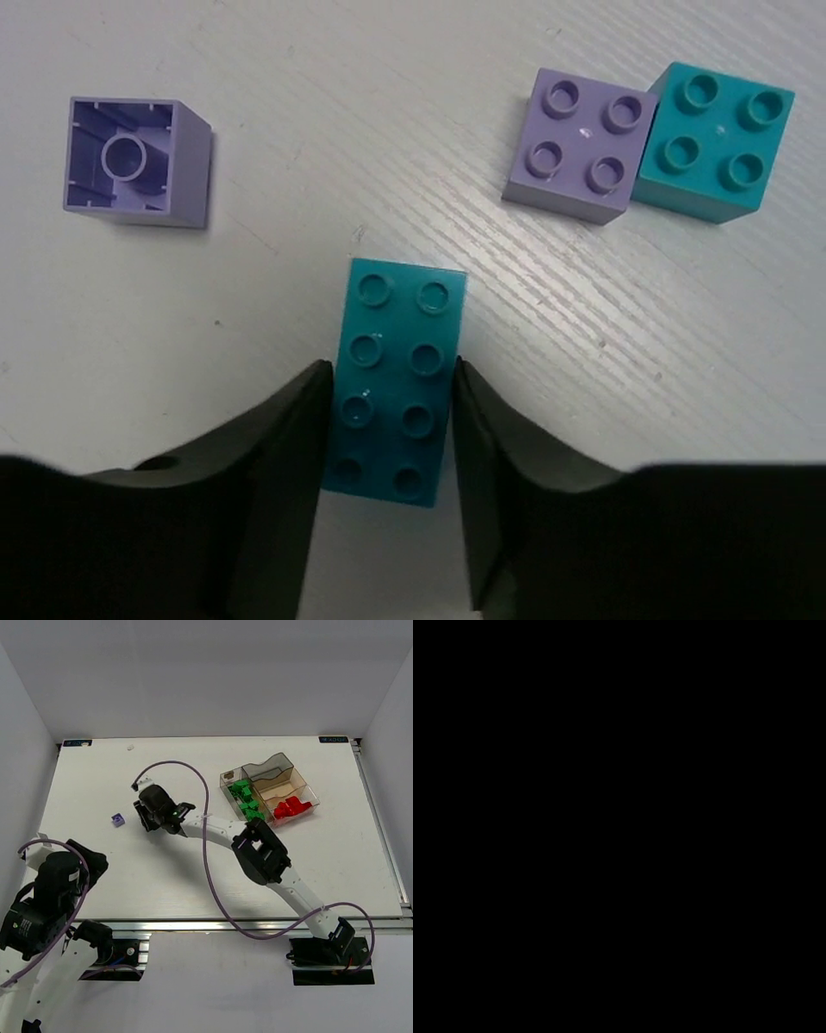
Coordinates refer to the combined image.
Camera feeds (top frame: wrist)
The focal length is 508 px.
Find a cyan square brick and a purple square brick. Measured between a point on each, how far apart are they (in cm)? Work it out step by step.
Cyan square brick: at (713, 126), depth ≈ 12.6 cm
Purple square brick: at (577, 145), depth ≈ 12.9 cm
Difference across the image ≈ 3.4 cm
Depth difference = 12.9 − 12.6 = 0.3 cm
Straight-line distance = √(difference across the image² + depth difference²) = √(3.4² + 0.3²) = 3.4 cm
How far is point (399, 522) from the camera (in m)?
0.15
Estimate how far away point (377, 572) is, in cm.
15.2
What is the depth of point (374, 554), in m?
0.15
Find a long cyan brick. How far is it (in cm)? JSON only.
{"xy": [394, 368], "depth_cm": 13.0}
